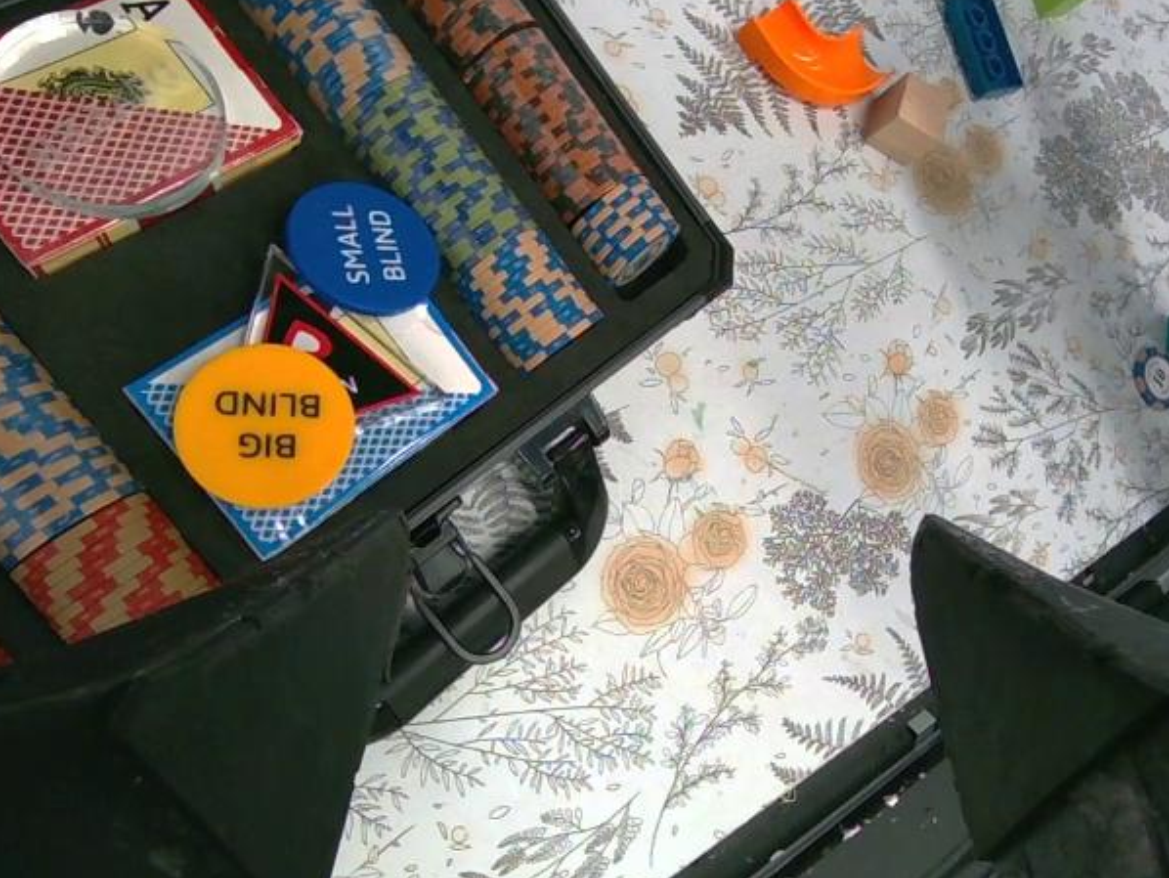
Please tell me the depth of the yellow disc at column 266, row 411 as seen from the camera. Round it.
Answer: That's 10 in.
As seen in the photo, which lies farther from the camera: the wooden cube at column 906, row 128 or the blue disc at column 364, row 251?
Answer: That's the wooden cube.
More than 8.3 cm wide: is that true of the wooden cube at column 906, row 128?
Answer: no
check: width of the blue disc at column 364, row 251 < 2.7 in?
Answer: yes
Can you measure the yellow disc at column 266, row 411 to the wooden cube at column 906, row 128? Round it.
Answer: Approximately 14 in.
